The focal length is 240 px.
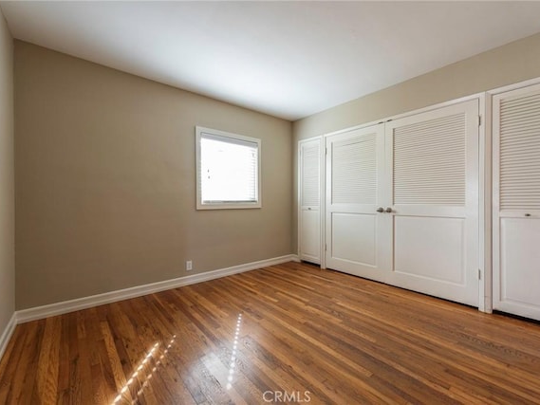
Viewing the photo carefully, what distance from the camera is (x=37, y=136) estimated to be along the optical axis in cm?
229

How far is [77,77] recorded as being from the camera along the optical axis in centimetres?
247

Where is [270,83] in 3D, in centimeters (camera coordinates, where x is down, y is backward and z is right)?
(-145, -299, 0)

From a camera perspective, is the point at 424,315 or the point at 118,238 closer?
the point at 424,315

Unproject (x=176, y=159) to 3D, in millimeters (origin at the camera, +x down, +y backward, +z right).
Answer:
(-541, -3115, -1172)

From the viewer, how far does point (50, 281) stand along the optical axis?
2.33 metres

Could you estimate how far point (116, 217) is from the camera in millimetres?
2693

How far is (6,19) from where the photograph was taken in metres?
1.97

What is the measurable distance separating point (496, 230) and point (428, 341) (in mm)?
1312

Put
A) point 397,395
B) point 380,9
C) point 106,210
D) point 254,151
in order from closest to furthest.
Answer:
1. point 397,395
2. point 380,9
3. point 106,210
4. point 254,151

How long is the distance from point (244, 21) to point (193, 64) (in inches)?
33.9

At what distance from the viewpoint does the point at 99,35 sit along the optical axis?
2147 mm

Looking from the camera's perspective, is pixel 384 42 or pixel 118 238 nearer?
pixel 384 42

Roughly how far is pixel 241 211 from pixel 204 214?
61 cm

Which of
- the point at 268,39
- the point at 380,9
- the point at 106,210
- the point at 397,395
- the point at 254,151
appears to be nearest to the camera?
the point at 397,395

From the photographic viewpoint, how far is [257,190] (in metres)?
3.93

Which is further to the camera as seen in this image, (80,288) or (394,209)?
(394,209)

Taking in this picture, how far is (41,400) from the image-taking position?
4.41ft

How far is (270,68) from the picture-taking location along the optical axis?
8.68ft

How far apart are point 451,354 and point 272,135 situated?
3.52 m

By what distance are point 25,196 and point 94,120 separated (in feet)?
3.08

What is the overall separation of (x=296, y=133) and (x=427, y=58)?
222cm

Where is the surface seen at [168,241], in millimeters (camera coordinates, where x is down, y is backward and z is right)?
(481, -3050, -1253)
